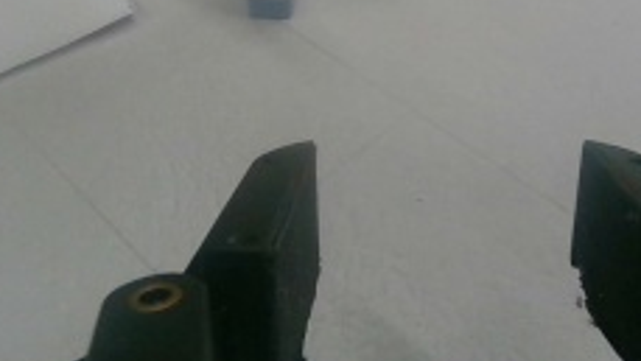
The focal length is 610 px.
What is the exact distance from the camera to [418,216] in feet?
0.55

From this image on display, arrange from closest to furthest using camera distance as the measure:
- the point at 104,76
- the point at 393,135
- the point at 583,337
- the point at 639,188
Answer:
the point at 639,188 < the point at 583,337 < the point at 393,135 < the point at 104,76

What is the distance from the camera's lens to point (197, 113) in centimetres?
19.6

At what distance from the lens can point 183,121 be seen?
19.4 cm

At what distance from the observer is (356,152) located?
18.3 cm

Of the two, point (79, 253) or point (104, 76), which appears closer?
point (79, 253)

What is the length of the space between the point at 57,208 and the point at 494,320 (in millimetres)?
120

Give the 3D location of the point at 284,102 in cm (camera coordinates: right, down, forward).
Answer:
(-1.1, -2.5, 19.8)

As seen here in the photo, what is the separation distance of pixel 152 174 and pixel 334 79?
6.6cm

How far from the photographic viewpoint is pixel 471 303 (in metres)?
0.15

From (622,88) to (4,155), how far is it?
0.20 m

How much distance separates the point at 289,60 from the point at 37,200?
3.48 inches

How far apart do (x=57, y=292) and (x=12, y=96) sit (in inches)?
3.07

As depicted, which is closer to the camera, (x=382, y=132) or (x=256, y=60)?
(x=382, y=132)

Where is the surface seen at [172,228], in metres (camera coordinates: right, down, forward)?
(-0.039, 0.013, 0.169)

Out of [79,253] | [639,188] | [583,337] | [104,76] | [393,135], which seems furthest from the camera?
[104,76]

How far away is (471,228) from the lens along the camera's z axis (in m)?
0.16

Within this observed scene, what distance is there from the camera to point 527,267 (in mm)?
156

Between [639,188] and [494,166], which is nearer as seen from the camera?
[639,188]

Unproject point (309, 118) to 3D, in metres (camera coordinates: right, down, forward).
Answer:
(-0.003, -0.020, 0.193)

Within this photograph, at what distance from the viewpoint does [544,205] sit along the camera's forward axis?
168 millimetres

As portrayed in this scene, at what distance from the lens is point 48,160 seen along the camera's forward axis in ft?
0.61

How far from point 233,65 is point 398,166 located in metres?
0.07
